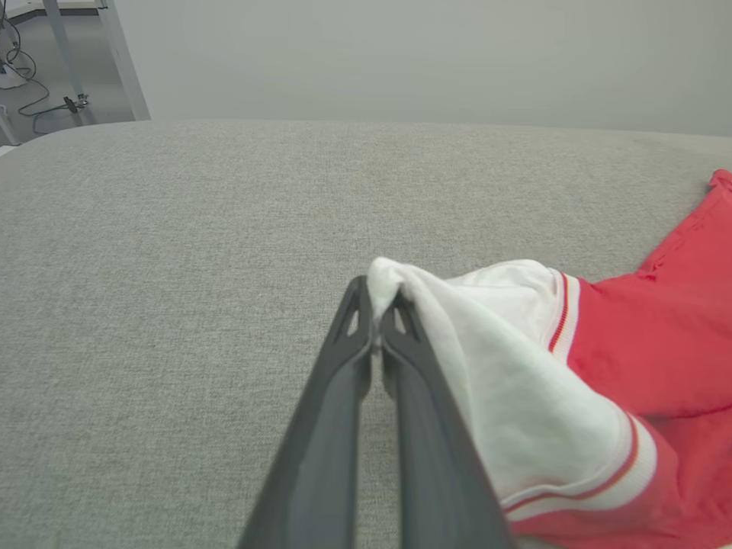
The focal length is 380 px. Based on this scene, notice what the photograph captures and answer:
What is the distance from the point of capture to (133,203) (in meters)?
0.269

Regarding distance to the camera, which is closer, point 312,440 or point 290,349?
point 312,440

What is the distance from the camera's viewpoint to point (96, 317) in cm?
19.8

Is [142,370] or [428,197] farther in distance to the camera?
[428,197]

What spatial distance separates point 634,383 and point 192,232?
0.870ft

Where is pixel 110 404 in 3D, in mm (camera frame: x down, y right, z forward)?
(60, -117, 168)

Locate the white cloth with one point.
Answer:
[483, 366]

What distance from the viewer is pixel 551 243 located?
25.4cm

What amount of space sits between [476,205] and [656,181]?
190mm

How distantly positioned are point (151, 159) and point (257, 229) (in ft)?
0.496

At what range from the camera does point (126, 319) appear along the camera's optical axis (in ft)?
0.649

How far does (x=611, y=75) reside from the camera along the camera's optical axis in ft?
1.921

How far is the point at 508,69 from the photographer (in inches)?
22.78

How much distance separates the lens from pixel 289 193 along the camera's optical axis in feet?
0.926

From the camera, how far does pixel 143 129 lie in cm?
37.9

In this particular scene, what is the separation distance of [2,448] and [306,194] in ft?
0.722

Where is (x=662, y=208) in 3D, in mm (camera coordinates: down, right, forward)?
(-53, 239, 296)

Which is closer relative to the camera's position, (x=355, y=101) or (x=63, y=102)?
(x=355, y=101)
